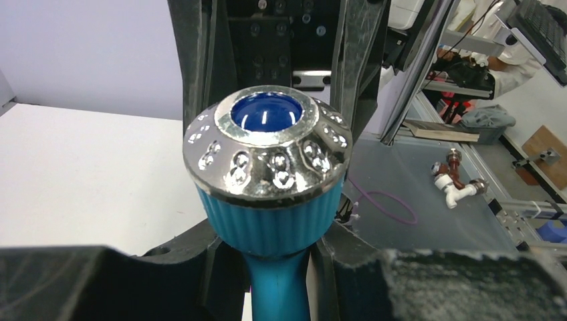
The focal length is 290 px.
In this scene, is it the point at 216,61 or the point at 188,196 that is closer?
the point at 216,61

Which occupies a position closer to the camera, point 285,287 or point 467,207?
point 285,287

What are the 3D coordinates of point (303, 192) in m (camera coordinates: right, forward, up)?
(0.004, 0.066, -0.006)

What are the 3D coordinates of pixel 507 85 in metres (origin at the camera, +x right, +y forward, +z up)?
(1.020, 1.328, 0.360)

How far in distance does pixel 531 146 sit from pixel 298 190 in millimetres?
2703

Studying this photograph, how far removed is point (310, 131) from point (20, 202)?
2.223 feet

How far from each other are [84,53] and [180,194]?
434 mm

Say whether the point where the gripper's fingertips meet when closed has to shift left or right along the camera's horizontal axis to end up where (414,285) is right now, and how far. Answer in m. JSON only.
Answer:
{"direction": "right", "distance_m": 0.018}

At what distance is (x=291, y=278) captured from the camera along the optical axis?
93 millimetres

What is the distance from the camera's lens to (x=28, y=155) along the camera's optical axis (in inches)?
23.86

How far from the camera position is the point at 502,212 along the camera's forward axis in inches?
26.32

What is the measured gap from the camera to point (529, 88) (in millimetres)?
2129

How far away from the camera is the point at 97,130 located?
0.692 metres

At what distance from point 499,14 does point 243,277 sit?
0.619 metres

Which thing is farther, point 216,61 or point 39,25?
point 39,25

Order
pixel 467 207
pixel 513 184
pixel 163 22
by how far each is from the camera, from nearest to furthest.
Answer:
pixel 163 22, pixel 467 207, pixel 513 184

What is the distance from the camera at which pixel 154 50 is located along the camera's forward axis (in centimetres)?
68.4

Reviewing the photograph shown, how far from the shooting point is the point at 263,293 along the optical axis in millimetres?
96

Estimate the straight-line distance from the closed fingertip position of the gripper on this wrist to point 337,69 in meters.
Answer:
0.068

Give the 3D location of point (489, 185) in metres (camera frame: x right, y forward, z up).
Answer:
(0.519, 0.737, -0.056)

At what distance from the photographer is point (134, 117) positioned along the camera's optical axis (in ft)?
2.452

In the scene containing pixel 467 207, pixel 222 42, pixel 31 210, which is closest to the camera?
pixel 222 42

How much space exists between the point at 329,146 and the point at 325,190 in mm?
11

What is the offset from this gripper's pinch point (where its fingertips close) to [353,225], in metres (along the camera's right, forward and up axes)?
(0.142, 0.456, -0.113)

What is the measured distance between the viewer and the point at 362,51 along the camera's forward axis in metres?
0.125

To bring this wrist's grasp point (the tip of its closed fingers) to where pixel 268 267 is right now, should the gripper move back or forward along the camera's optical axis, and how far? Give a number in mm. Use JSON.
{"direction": "back", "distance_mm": 59}

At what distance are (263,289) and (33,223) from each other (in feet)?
1.969
